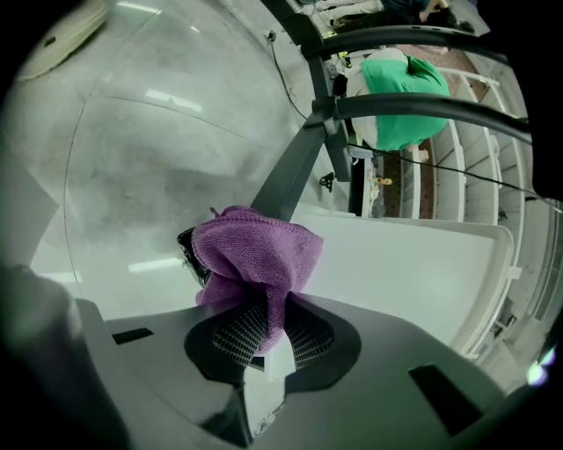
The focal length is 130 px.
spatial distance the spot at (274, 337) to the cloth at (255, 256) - 7.0 cm
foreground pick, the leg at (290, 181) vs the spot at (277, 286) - the spot at (277, 286)
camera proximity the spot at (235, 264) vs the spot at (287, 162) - the spot at (235, 264)
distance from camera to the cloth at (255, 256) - 9.3 cm
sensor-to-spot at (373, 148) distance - 52.2 cm
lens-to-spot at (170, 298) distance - 15.4 cm
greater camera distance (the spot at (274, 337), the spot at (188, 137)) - the spot at (188, 137)
